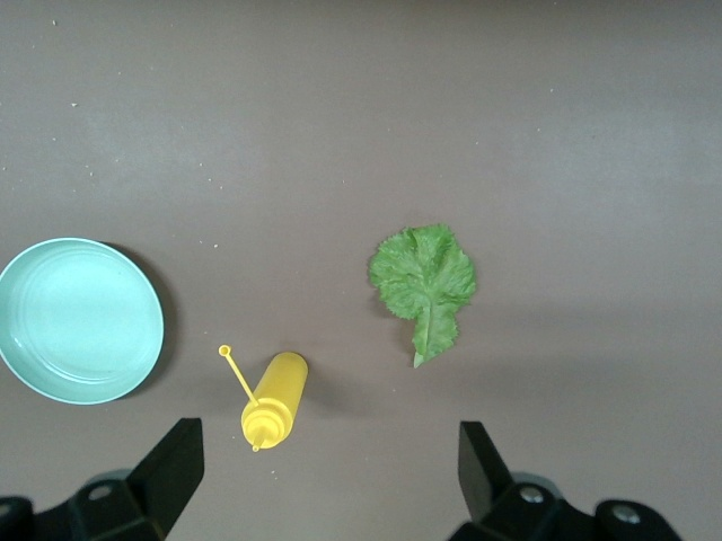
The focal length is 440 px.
Suppose someone exchanges the positions of the yellow squeeze bottle near (269,411) and the lettuce leaf; where would the lettuce leaf sit relative to the yellow squeeze bottle near (269,411) in the photo, right or left?
Answer:
left
If I slice the image with a vertical cut through the gripper, which piece, left or right, would not contain the lettuce leaf?
Answer:
left
If the image is covered over from the top downward, is the lettuce leaf hidden before the yellow squeeze bottle near (269,411)?
Answer:
yes
